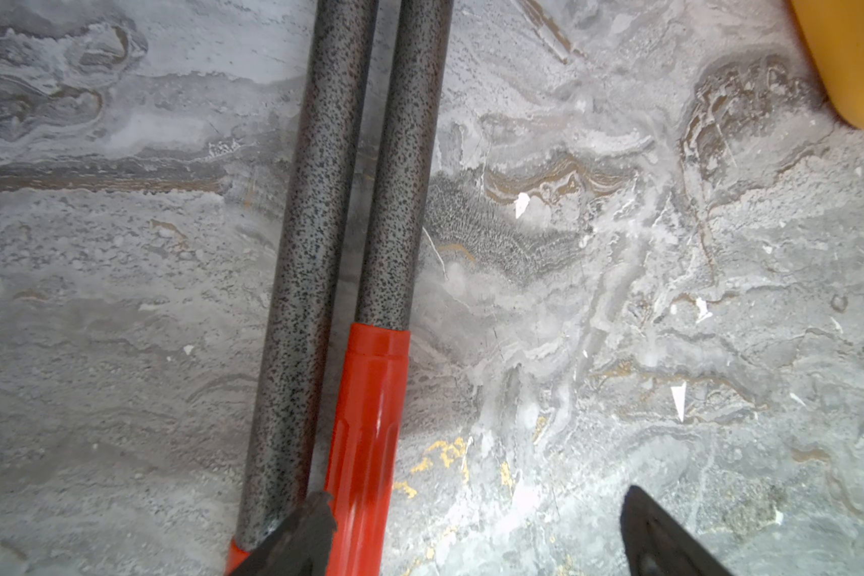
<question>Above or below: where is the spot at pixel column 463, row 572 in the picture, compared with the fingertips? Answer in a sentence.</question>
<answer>The spot at pixel column 463, row 572 appears below the fingertips in the picture.</answer>
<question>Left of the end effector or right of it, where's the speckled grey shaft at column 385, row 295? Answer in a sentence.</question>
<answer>Measured against the claw, the speckled grey shaft at column 385, row 295 lies left.</answer>
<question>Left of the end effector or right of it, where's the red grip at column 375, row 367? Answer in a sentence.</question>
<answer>Measured against the claw, the red grip at column 375, row 367 lies left.</answer>
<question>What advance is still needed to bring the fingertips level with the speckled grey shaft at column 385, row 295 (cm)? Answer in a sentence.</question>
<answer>The forward distance from the fingertips along the gripper's pointing direction to the speckled grey shaft at column 385, row 295 is 5.8 centimetres.</answer>
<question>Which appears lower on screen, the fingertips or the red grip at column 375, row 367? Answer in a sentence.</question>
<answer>In the image, the fingertips appear lower than the red grip at column 375, row 367.</answer>
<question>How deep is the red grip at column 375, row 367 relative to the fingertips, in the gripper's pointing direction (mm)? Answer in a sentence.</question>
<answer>The approach depth from the fingertips to the red grip at column 375, row 367 is about 45 millimetres.</answer>
